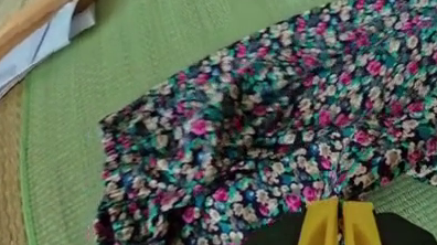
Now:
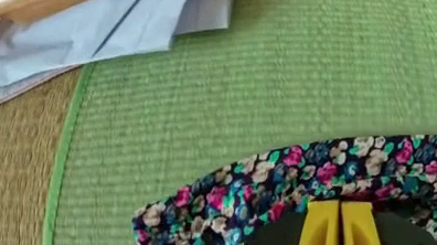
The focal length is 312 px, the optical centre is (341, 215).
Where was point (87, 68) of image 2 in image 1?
[27, 76]
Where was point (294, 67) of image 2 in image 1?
[129, 31]
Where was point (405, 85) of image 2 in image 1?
[188, 13]
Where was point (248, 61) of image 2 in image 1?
[107, 38]
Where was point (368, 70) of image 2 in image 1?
[167, 15]
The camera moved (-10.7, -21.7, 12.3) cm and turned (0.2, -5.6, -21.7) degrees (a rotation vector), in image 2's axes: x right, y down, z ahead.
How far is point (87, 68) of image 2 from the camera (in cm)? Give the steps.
In image 1: (27, 76)
Lens distortion: too large to triangulate
Depth by eye ~ 19.3 cm
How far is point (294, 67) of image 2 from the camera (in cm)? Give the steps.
In image 1: (129, 31)
Lens distortion: too large to triangulate
Depth by eye ~ 21.5 cm
